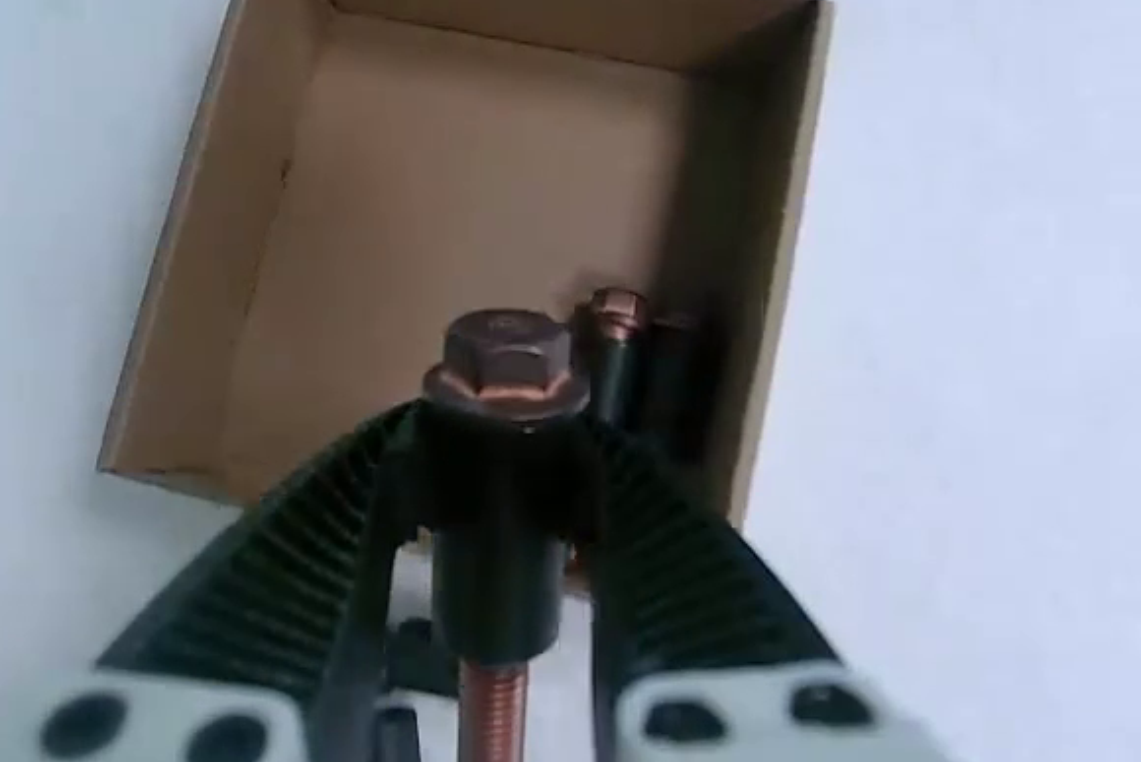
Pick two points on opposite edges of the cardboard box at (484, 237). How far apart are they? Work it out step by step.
Real span ≈ 15.5 cm
Opposite edges: (177, 184), (783, 290)
Apparent span = sqrt((783 - 177)^2 + (290 - 184)^2) = 615 px
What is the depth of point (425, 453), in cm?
12.4
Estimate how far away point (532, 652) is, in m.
0.132
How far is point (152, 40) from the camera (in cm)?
29.3
